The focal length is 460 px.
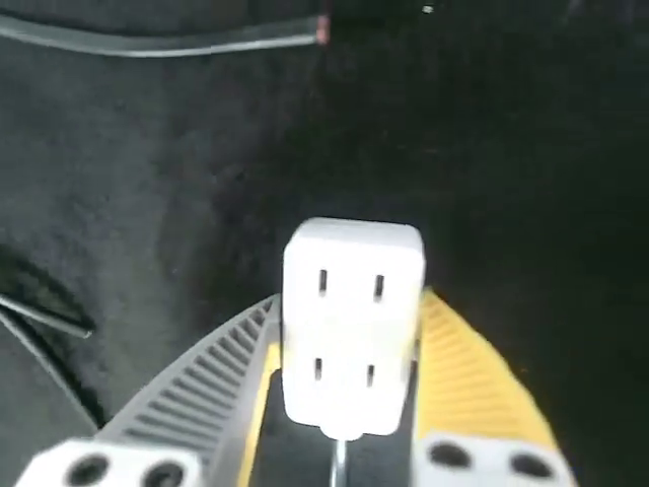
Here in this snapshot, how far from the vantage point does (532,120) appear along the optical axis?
11.2cm

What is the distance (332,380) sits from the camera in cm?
11.6

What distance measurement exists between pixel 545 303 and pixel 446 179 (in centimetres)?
4.2

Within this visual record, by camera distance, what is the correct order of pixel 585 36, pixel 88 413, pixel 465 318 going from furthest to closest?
pixel 88 413 > pixel 465 318 > pixel 585 36

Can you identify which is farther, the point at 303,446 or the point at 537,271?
the point at 303,446

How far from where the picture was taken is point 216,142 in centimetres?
12.7

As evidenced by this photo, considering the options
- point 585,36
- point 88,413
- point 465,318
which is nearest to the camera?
point 585,36

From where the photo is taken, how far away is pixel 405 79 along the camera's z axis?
11.5 centimetres

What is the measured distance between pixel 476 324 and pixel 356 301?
1.59 inches

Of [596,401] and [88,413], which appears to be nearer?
[596,401]

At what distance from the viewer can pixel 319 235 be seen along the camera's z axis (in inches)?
4.17

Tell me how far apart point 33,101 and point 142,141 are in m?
0.035

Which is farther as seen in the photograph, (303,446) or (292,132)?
(303,446)

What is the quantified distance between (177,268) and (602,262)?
115 millimetres

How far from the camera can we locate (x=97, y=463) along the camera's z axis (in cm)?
7.2

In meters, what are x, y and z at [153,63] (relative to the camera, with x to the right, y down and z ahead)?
(-0.043, -0.046, 0.124)

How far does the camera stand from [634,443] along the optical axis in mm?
126

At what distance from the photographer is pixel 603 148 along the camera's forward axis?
0.362 ft

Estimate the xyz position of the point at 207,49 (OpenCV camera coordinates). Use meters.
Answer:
(-0.028, -0.049, 0.121)

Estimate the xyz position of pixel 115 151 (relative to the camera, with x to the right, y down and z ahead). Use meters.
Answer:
(-0.057, -0.024, 0.132)

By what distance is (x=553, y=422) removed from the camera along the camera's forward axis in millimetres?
129

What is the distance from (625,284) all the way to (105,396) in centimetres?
15.9

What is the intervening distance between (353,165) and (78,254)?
8.9 cm
